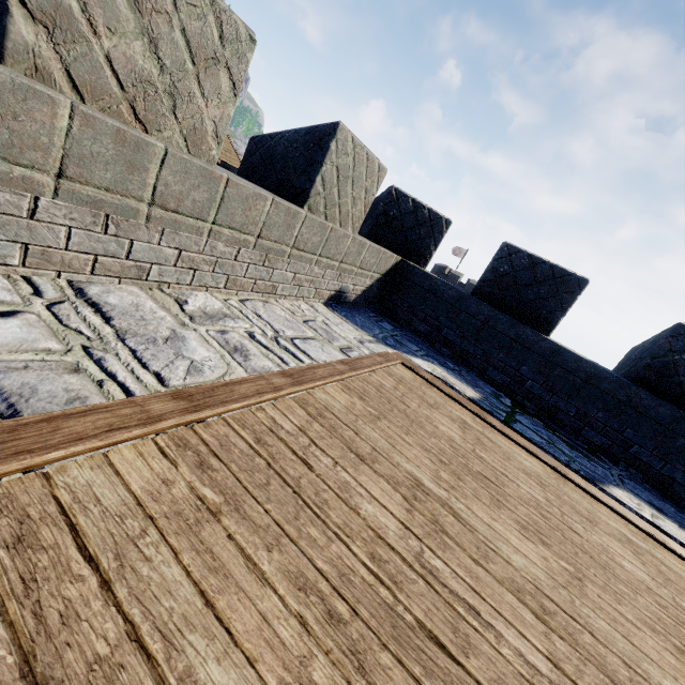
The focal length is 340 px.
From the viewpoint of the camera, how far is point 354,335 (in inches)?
166

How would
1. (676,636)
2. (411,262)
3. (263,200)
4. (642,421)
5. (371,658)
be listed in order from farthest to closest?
(411,262) > (642,421) > (263,200) > (676,636) > (371,658)

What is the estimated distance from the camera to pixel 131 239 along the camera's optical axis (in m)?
2.41

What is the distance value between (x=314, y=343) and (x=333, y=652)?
8.13 ft

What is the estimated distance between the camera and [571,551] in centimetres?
222

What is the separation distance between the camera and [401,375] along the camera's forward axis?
3.75 meters

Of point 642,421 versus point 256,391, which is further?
point 642,421

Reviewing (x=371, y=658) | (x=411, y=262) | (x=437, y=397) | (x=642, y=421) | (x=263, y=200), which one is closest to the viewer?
(x=371, y=658)

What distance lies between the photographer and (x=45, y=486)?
3.61ft

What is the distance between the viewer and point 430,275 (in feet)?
19.1

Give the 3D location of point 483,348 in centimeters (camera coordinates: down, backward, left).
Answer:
(9, -547, -225)

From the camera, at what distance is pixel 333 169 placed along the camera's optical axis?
13.0 ft

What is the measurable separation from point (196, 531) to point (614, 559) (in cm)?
284

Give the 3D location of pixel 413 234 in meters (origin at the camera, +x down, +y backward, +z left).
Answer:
(-1.95, -6.22, -1.29)

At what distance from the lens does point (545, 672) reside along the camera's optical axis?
4.45 feet

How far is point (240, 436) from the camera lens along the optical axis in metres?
1.72

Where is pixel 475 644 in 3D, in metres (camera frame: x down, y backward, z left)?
(1.17, -1.32, -0.51)

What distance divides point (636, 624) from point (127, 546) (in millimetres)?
2598

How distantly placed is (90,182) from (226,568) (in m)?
2.23

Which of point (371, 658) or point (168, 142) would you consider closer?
point (371, 658)

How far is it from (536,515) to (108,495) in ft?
8.56

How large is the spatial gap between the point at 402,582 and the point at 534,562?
103 centimetres
